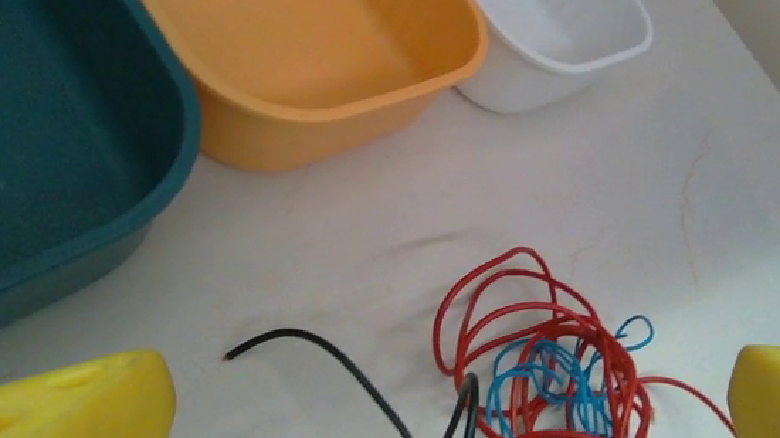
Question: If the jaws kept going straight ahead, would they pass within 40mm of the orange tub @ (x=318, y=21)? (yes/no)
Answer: no

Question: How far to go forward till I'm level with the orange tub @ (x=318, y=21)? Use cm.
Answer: Roughly 26.3cm.

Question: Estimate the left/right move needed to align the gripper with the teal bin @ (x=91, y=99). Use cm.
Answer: My estimate is 15.1cm left.

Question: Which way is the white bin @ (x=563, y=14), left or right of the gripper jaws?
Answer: That's right.

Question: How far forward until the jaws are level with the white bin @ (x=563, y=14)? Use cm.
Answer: Something like 38.0cm.

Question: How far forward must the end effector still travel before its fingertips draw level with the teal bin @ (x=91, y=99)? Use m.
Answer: 0.154m ahead.

